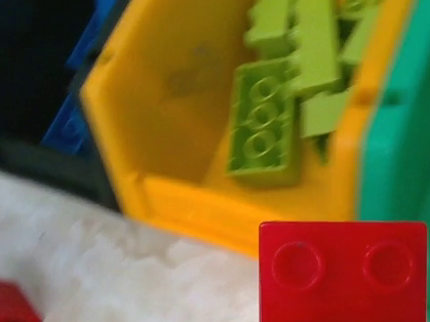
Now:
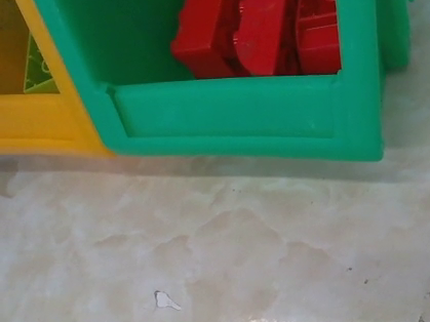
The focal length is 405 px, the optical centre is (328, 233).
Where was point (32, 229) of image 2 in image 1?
[198, 313]
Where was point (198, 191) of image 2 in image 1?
out of view
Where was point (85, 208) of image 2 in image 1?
hidden
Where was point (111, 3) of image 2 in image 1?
[410, 155]
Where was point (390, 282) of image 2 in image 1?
out of view
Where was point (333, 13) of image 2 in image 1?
out of view
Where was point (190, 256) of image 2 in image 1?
out of view
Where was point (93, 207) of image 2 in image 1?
hidden
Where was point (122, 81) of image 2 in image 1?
hidden
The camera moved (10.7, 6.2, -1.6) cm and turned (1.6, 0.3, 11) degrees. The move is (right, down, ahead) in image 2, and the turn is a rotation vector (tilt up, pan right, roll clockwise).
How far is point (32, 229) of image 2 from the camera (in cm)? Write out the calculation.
In image 1: (198, 313)
Lens distortion: too large to triangulate
Depth by eye ~ 22.5 cm
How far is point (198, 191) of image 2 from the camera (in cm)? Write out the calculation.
In image 1: out of view, so can't triangulate
Depth by eye ~ 19.2 cm
